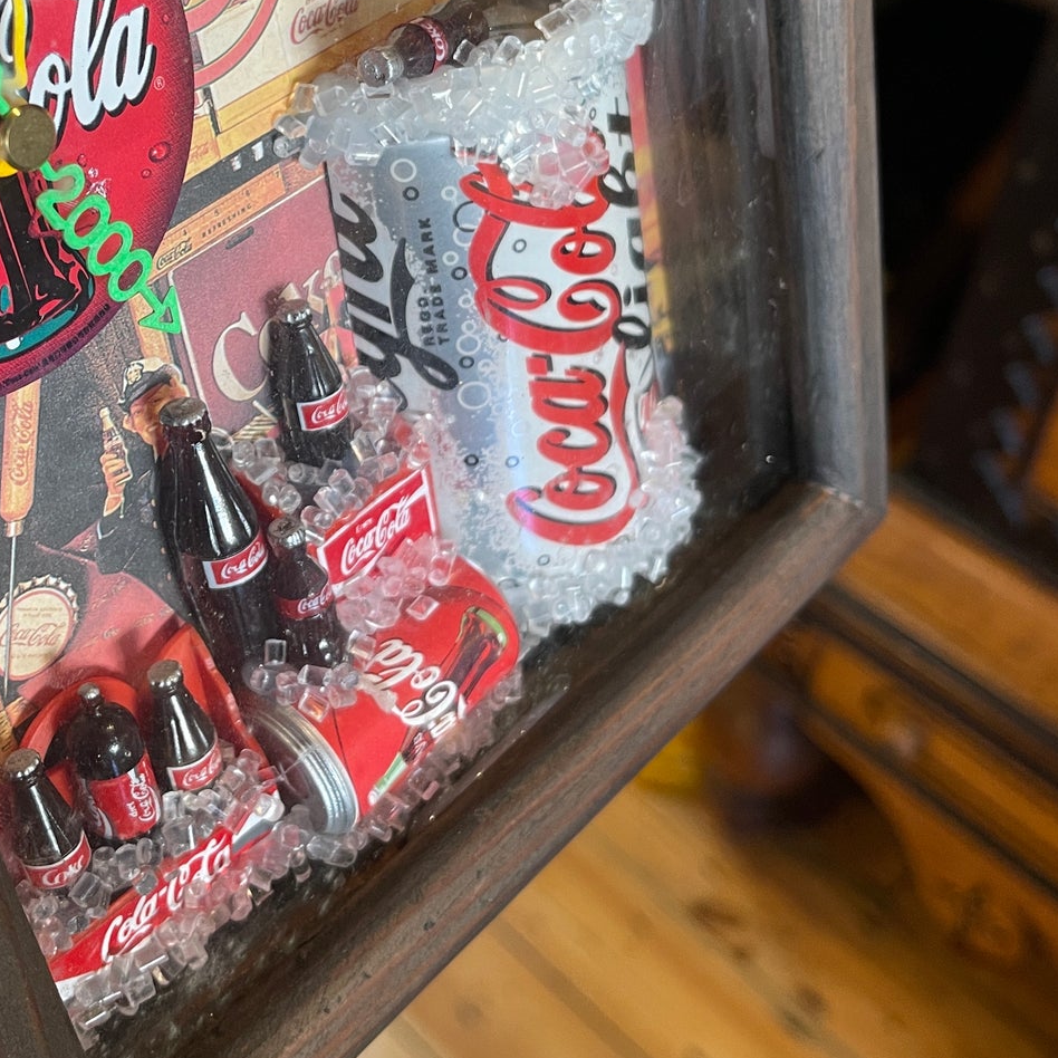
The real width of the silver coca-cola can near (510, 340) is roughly 3.0 cm.
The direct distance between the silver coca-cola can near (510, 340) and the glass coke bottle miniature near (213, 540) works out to 4.1 cm.
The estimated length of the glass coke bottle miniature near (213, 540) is 2.7 cm.
